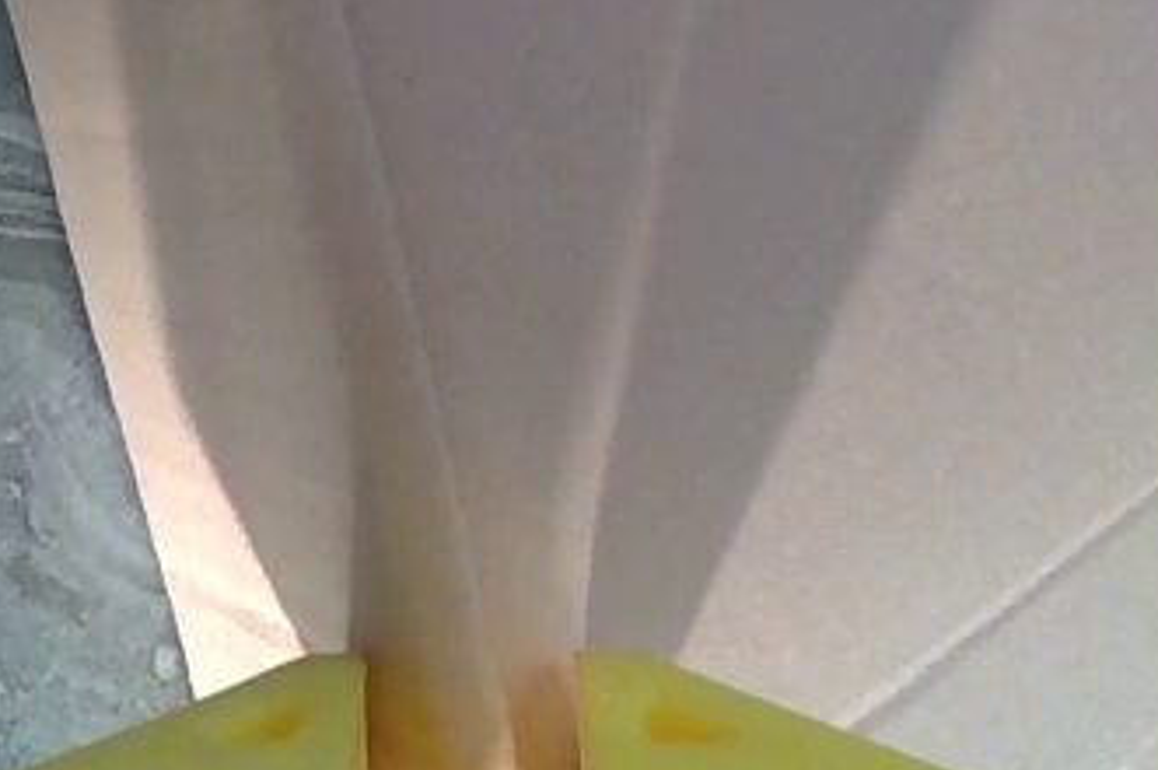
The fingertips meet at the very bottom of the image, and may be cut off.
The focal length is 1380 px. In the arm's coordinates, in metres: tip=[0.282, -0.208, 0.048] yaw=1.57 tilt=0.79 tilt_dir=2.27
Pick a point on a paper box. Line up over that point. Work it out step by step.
Paper box: at (757, 215)
Going straight down, the gripper lands at: (463, 735)
Gap right in the image ≈ 0.023 m
Gap up in the image ≈ 0.035 m
Image right, in the arm's axes = (cos(yaw), sin(yaw)) = (cos(1.57), sin(1.57)) = (0.001, 1.000)
Image up, in the arm's axes = (-sin(yaw), cos(yaw)) = (-1.000, 0.001)
Move = gap right × image right + gap up × image up = 0.023 × (0.001, 1.000) + 0.035 × (-1.000, 0.001) = (-0.035, 0.023) m
New position = tip + move = (0.282, -0.208) + (-0.035, 0.023) = (0.247, -0.185) m
Length of the move = √((-0.035)² + 0.023²) = 0.042 m
Already lined up (within 0.02 m)? 0.042 ≥ 0.02, so no
